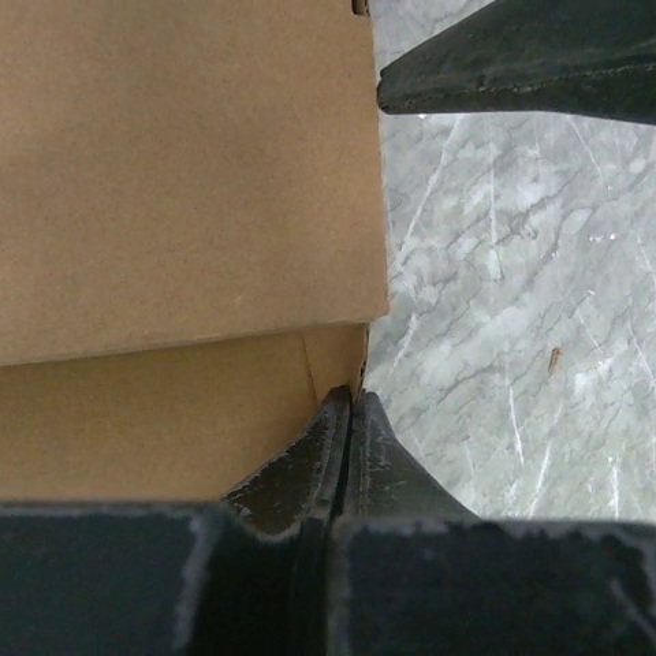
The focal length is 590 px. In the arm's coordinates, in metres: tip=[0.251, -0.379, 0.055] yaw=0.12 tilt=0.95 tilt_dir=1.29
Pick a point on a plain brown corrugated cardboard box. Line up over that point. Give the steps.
Plain brown corrugated cardboard box: pixel (94, 192)
Where the gripper would land: (311, 386)
Error right in the picture ≈ -0.060 m
Error up in the picture ≈ 0.042 m
Picture right, in the arm's axes = (cos(yaw), sin(yaw)) = (cos(0.12), sin(0.12)) = (0.993, 0.120)
Picture up, in the arm's axes = (-sin(yaw), cos(yaw)) = (-0.120, 0.993)
Move = error right × picture right + error up × picture up = -0.060 × (0.993, 0.120) + 0.042 × (-0.120, 0.993) = (-0.065, 0.035) m
Goal = tip + move = (0.251, -0.379) + (-0.065, 0.035) = (0.186, -0.344) m
Length of the move = √((-0.065)² + 0.035²) = 0.074 m
Lined up already (within 0.02 m)? 0.074 ≥ 0.02, so no
